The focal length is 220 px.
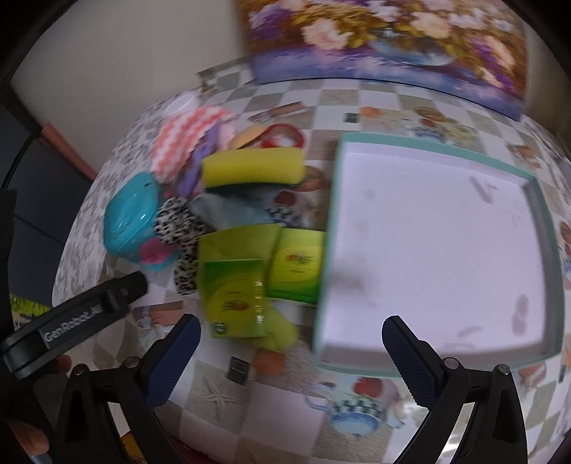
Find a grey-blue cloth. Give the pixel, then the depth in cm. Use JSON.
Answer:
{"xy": [228, 212], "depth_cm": 19.7}

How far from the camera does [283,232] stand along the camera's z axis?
197 mm

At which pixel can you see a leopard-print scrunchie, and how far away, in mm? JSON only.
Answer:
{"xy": [178, 228], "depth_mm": 174}

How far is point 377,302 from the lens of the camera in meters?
0.175

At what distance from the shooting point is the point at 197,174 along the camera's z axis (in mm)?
225

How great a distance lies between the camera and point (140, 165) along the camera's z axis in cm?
36.0

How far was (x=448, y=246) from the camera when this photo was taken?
0.174 meters

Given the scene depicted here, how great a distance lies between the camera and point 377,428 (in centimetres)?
13.4

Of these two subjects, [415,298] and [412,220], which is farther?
[412,220]

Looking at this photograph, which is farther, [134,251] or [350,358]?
[134,251]

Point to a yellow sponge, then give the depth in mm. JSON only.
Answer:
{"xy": [252, 168], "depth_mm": 183}

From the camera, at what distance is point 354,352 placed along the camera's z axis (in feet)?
0.541

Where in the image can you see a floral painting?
(385, 36)

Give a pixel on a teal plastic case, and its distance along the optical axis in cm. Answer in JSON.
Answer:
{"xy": [130, 218], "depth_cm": 16.6}

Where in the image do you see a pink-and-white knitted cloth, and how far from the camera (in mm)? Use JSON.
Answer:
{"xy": [186, 143], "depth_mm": 218}

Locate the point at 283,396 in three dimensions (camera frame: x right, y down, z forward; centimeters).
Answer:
(-0.5, 12.9, 16.4)

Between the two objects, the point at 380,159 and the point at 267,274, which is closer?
the point at 267,274

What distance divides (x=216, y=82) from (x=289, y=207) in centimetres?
45.5

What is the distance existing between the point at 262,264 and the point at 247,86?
1.405 ft

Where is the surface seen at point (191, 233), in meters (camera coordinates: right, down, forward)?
(-0.087, -0.015, 0.181)

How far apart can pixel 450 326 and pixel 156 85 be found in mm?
893

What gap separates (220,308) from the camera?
164mm

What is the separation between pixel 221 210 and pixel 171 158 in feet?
0.323
